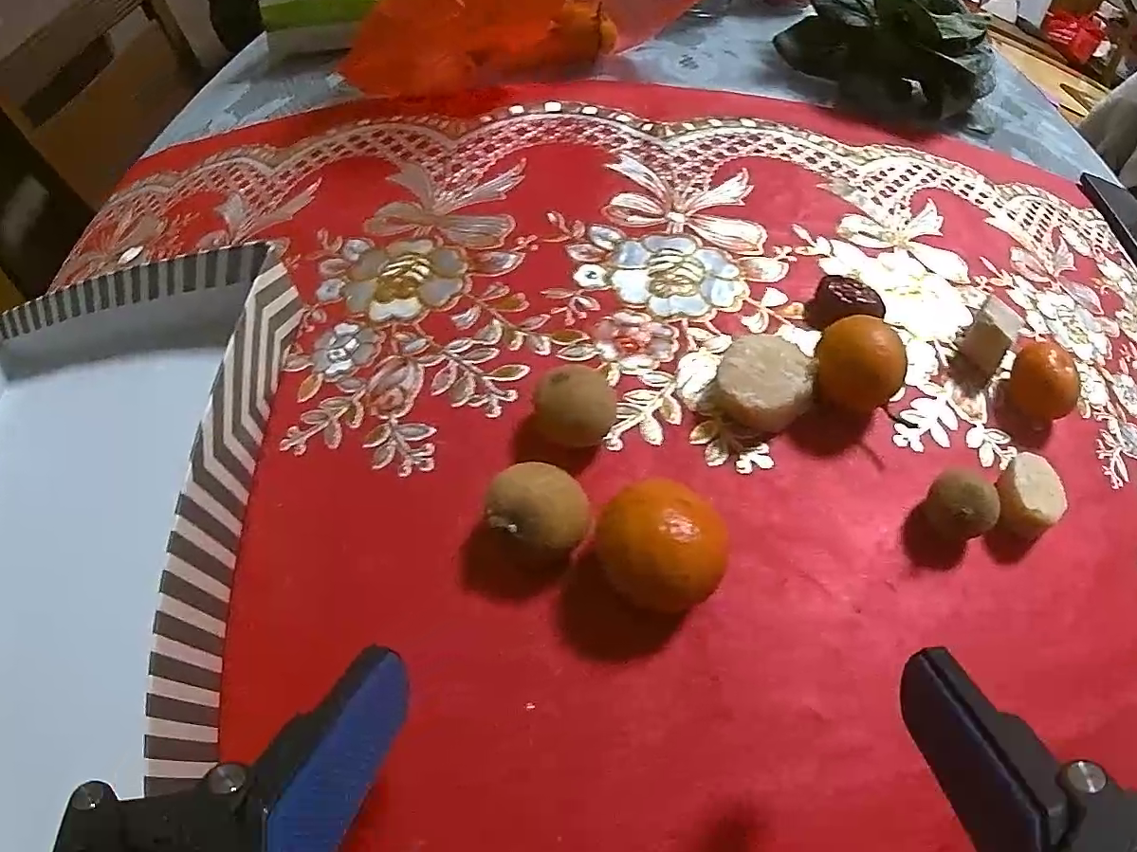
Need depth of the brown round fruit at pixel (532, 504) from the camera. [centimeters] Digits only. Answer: 14.7
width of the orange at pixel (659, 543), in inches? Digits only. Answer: 1.4
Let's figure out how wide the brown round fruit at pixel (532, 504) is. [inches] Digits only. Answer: 1.1
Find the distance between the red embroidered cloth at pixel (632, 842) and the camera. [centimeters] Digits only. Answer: 13.4
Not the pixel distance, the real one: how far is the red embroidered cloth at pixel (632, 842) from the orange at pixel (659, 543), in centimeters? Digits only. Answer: 8.1
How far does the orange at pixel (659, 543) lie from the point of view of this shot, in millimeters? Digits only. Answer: 140
